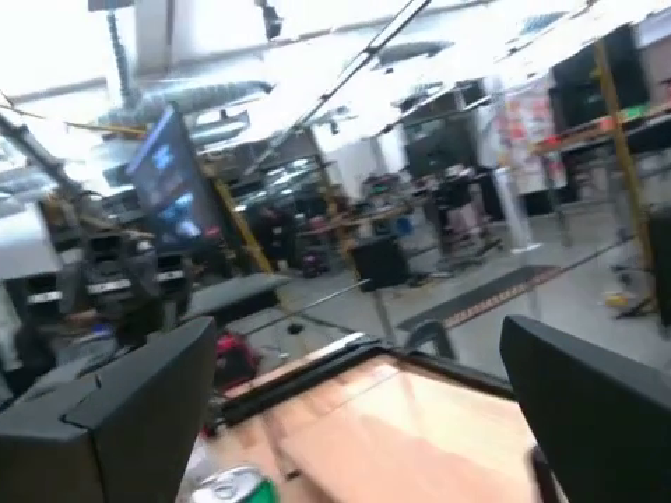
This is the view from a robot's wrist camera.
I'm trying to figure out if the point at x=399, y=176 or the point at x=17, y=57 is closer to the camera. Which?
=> Looks like the point at x=17, y=57.
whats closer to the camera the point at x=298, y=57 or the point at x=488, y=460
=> Pretty sure it's the point at x=488, y=460.
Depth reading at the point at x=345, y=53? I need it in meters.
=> 4.95 m or so.
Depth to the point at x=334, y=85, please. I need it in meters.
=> Estimated at 5.07 m.
